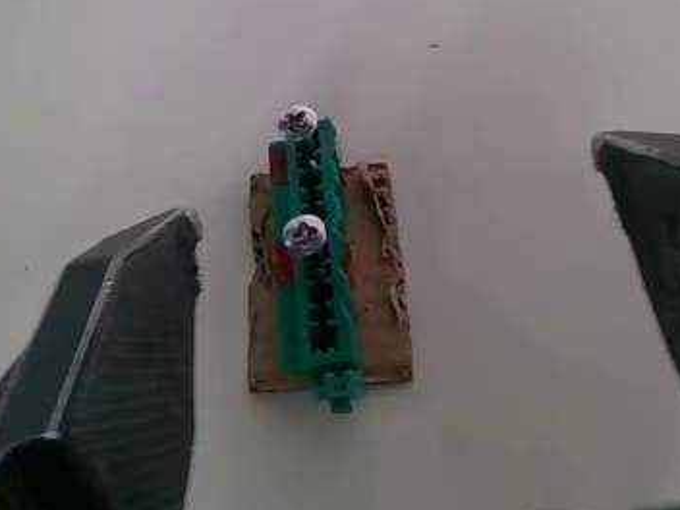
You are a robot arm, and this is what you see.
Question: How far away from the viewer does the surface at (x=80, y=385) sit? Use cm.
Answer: approximately 6.6 cm

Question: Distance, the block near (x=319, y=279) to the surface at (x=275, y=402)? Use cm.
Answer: approximately 2.2 cm

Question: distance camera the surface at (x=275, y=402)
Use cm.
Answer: approximately 12.6 cm

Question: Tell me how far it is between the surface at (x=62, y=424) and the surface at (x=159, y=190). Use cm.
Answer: approximately 8.3 cm

